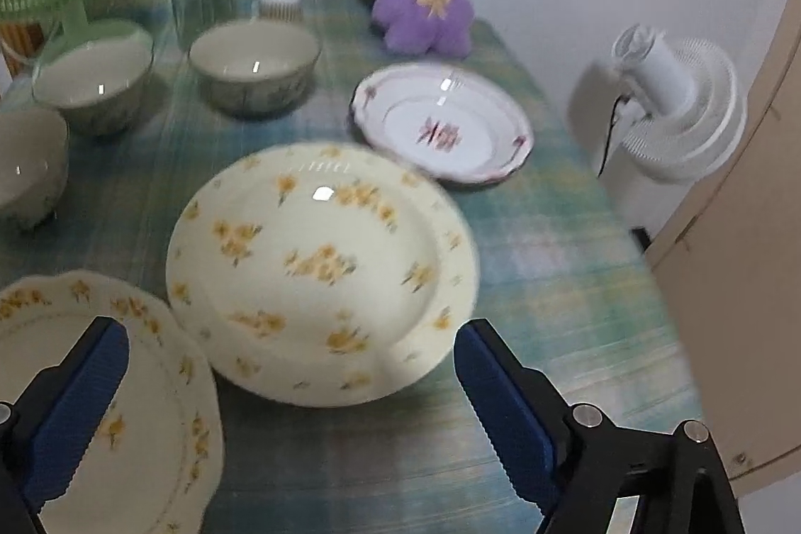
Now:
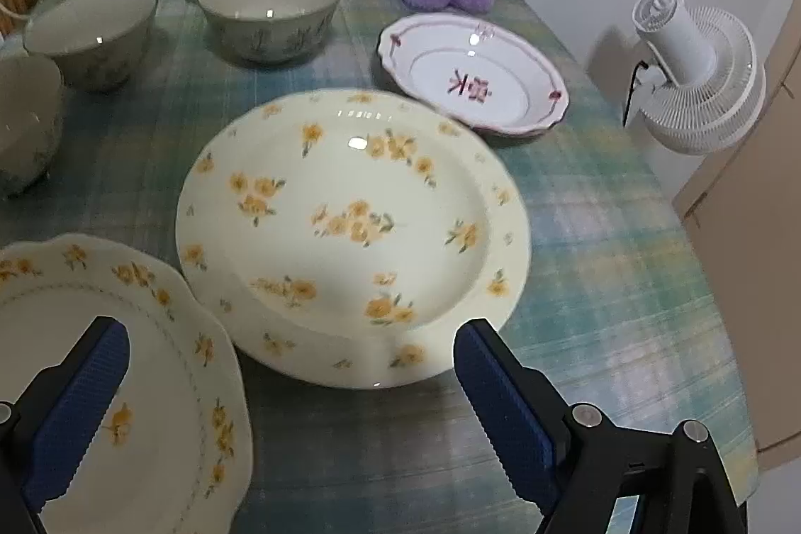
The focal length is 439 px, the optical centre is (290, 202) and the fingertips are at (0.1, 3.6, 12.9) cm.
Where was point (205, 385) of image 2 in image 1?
[187, 399]
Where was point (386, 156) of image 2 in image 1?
[354, 204]
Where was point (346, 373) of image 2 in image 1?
[304, 393]
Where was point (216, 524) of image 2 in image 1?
[191, 515]
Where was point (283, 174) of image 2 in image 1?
[260, 220]
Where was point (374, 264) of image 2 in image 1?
[337, 300]
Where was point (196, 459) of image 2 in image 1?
[178, 461]
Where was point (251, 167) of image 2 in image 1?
[233, 214]
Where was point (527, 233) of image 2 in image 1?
[475, 274]
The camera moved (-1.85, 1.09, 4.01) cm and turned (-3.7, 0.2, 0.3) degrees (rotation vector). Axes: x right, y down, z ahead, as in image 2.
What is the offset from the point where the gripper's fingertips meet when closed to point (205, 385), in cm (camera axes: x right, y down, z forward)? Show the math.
In image 1: (187, 399)
Lens distortion: too large to triangulate
Depth ≈ 19.1 cm
Right of the camera ≈ -4.0 cm
Down from the camera ≈ 8.6 cm
From the fingertips = (right, down, depth) - fingertips = (-4.0, 8.6, 19.1) - (0.1, 3.6, 12.9) = (-4.1, 5.0, 6.2) cm
Between the fingers? no
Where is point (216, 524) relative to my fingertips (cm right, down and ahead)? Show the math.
In image 1: (191, 515)
Lens distortion: too large to triangulate
Depth ≈ 14.3 cm
Right of the camera ≈ -3.0 cm
Down from the camera ≈ 13.3 cm
From the fingertips = (right, down, depth) - fingertips = (-3.0, 13.3, 14.3) - (0.1, 3.6, 12.9) = (-3.1, 9.7, 1.4) cm
Between the fingers? no
